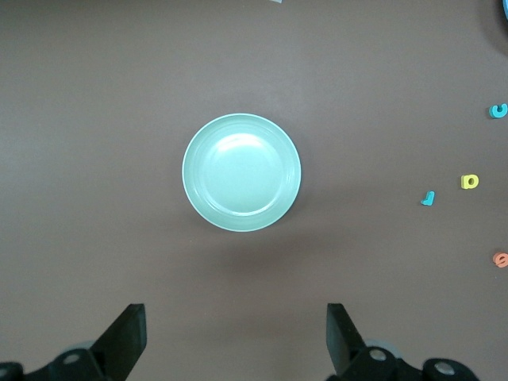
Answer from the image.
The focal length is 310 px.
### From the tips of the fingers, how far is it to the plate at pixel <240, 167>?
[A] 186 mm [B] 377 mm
B

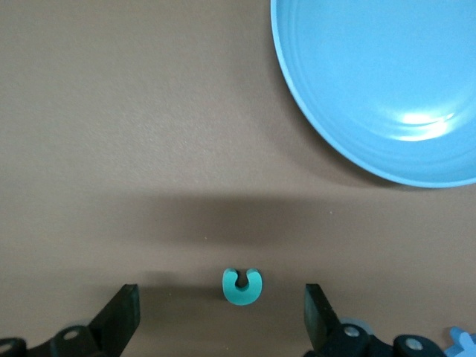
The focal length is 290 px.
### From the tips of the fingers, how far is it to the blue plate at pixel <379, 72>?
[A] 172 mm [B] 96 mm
A

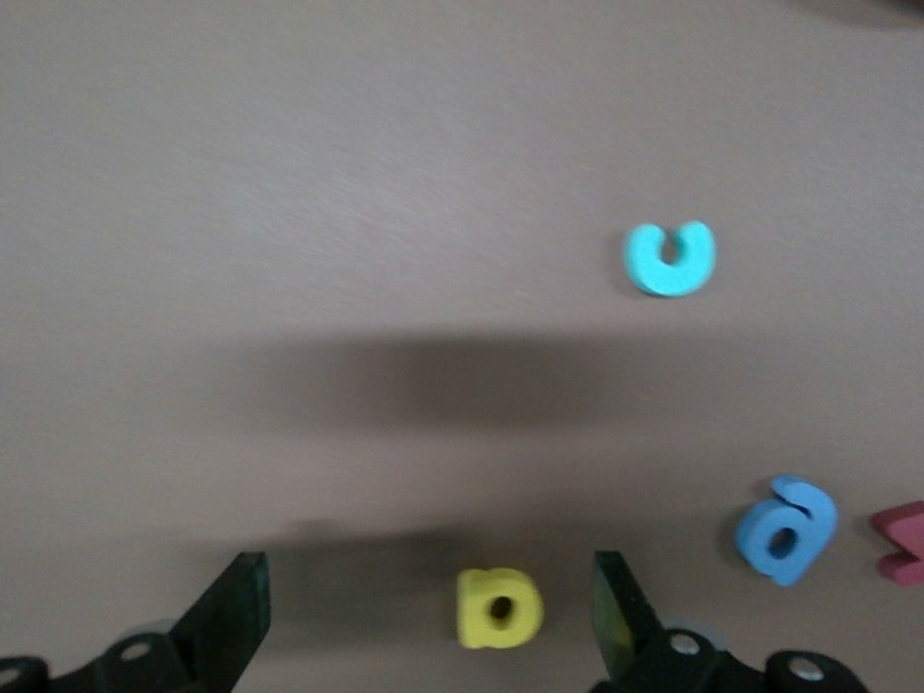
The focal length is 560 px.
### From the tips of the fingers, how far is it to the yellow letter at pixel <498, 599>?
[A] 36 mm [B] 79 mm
A

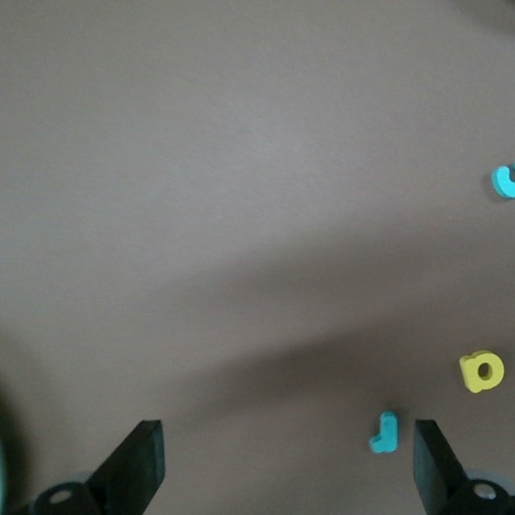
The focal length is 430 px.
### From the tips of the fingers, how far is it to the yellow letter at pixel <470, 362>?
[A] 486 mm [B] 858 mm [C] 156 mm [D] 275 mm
C

